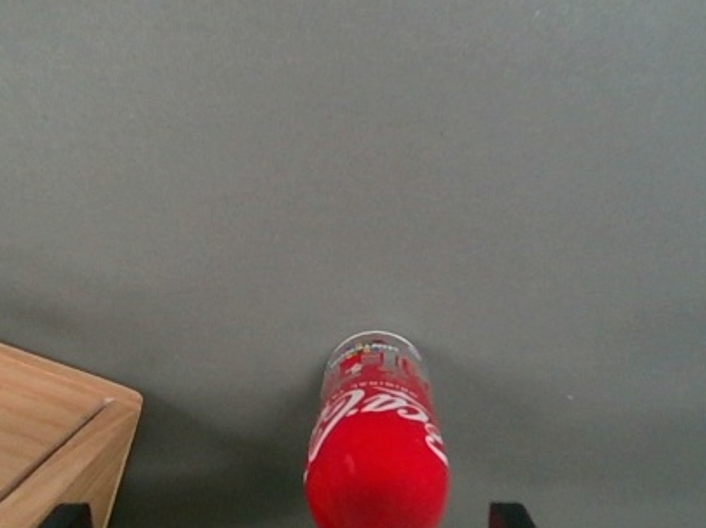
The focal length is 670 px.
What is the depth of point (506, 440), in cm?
35.0
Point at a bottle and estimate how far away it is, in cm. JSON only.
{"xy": [377, 467], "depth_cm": 22.0}
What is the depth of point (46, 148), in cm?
32.7
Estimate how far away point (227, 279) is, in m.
0.337
